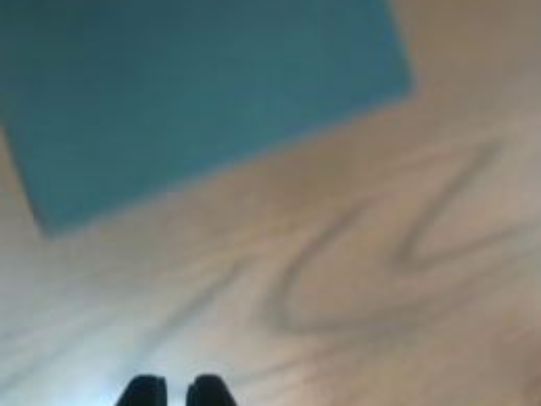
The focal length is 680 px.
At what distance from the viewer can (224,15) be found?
12.54 inches

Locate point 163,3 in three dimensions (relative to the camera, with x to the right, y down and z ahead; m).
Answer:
(-0.050, -0.092, 0.307)

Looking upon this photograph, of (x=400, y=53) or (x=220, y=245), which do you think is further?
(x=220, y=245)

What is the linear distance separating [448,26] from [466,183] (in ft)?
0.35

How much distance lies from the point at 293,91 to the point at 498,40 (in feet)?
0.70

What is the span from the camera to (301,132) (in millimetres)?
339

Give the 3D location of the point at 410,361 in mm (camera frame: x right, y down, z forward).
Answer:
(91, 105, 479)

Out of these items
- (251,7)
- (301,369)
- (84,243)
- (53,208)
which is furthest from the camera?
(301,369)

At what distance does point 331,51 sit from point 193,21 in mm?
72

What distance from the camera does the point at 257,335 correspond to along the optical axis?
0.43m

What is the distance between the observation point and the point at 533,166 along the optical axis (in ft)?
1.65

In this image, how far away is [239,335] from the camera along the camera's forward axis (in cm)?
43.0

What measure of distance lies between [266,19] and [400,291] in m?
0.22

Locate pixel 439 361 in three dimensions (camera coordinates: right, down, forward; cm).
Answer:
(11.2, 10.7, 48.8)

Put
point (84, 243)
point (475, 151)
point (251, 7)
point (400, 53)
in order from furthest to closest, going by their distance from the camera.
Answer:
point (475, 151) → point (84, 243) → point (400, 53) → point (251, 7)

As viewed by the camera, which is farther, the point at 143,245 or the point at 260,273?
the point at 260,273

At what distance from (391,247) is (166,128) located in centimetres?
20.9

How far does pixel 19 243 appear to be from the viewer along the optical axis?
37.3 cm

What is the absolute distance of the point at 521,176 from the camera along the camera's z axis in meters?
0.50

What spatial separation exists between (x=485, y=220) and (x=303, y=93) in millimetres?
212

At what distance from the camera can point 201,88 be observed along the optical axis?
31.7 centimetres

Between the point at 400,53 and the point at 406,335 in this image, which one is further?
the point at 406,335

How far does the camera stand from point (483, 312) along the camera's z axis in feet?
1.64
